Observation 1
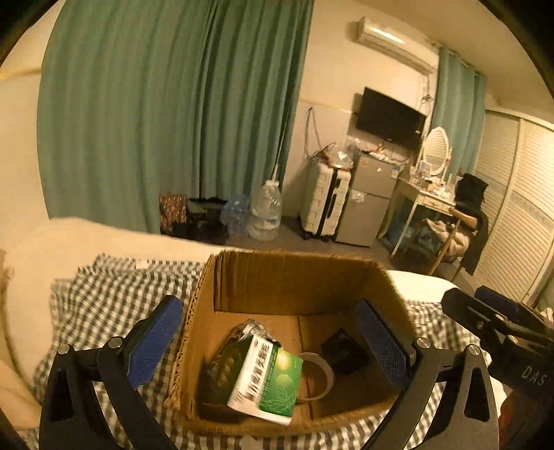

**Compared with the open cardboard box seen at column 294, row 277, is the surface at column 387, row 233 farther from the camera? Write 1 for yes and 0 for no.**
1

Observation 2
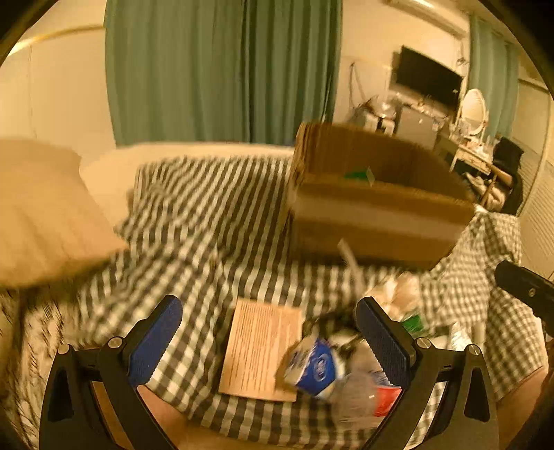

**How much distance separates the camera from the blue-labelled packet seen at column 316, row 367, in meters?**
0.15 m

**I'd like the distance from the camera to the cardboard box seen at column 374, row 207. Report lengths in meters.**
0.22 m

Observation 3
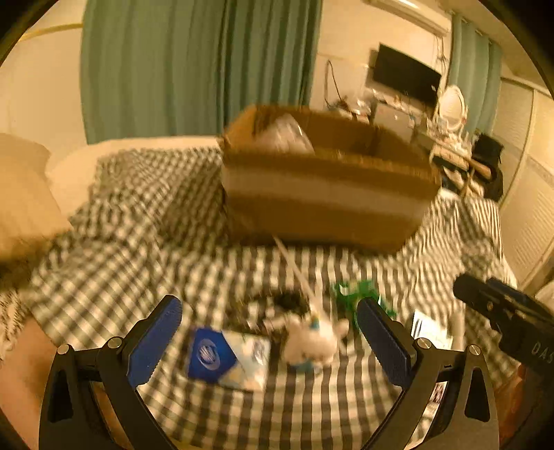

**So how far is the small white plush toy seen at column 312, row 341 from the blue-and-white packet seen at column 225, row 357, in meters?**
0.08 m

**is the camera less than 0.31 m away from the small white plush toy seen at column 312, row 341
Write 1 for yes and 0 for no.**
1

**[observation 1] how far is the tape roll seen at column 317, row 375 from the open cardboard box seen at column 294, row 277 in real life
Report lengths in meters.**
0.17 m

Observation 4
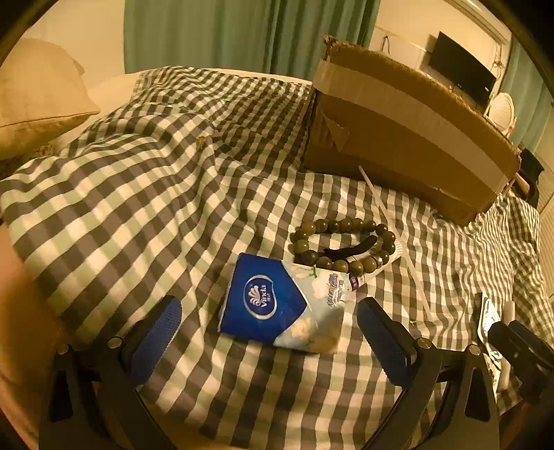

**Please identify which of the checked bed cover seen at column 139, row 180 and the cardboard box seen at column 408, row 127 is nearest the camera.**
The checked bed cover

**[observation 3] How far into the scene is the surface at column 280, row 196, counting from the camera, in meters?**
0.23 m

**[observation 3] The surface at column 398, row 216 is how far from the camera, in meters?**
0.25 m

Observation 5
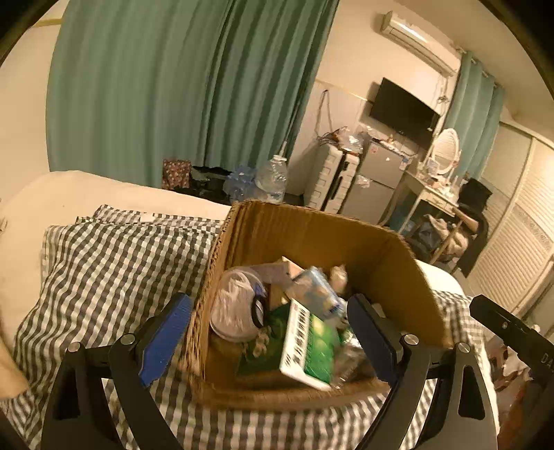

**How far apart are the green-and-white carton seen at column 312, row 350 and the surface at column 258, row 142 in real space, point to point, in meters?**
1.98 m

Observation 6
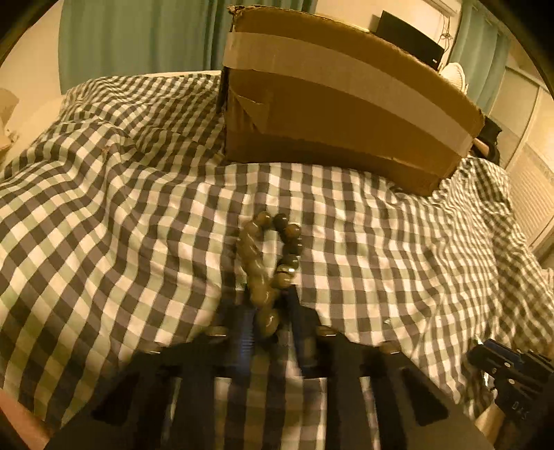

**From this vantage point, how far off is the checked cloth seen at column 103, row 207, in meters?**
0.12 m

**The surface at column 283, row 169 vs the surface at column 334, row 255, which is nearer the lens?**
The surface at column 334, row 255

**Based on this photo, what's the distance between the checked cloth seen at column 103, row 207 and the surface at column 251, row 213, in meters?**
0.12 m

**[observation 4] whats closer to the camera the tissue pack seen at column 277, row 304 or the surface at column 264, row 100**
The tissue pack seen at column 277, row 304

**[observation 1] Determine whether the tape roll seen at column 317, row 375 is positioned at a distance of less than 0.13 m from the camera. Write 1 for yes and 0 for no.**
0

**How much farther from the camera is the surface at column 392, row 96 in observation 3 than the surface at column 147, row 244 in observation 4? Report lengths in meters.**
1.34 m

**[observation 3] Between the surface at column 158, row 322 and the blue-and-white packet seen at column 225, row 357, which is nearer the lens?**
The surface at column 158, row 322

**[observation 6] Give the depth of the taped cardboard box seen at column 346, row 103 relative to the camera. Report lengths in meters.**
0.14 m

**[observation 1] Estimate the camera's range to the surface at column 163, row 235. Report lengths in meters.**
1.46 m

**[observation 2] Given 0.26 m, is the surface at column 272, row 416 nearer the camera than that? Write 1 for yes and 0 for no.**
1

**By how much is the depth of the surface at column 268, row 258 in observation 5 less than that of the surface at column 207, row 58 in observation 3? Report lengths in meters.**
1.00 m

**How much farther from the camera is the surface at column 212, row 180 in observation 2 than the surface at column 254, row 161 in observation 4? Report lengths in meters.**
0.21 m

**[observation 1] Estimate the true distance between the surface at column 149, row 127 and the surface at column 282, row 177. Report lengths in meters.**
1.28 m

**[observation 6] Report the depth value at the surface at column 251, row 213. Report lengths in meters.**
0.16 m

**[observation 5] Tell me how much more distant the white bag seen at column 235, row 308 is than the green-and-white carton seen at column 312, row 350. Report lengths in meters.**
0.06 m

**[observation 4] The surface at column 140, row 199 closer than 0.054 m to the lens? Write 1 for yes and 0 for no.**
0

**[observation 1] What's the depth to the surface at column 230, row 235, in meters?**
1.68 m

